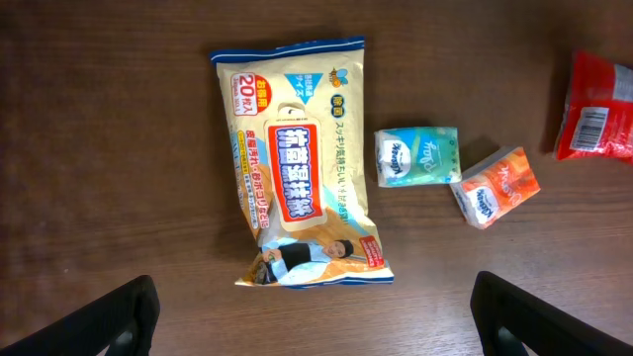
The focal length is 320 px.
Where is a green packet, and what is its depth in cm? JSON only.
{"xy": [416, 149], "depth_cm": 29.6}
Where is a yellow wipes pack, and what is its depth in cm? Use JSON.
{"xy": [291, 85], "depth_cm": 27.5}
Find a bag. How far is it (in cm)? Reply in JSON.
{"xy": [596, 128], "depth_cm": 31.4}
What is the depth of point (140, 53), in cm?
28.9
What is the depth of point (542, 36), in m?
0.34
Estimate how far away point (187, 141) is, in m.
0.29
